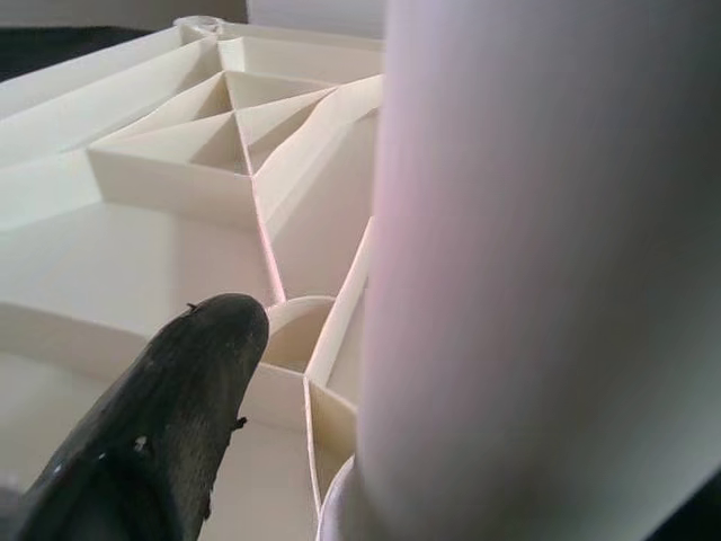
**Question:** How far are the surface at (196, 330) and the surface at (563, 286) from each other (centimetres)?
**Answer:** That's roughly 5.8cm.

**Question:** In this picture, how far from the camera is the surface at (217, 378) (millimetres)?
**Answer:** Estimated at 72mm.

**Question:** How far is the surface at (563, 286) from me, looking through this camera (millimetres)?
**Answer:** The surface at (563, 286) sits about 39mm away.

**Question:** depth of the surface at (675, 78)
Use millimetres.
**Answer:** It's about 32mm away.

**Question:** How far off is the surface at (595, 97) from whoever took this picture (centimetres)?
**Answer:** Around 3.4cm.

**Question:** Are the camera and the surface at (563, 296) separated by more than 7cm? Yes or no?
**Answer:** No

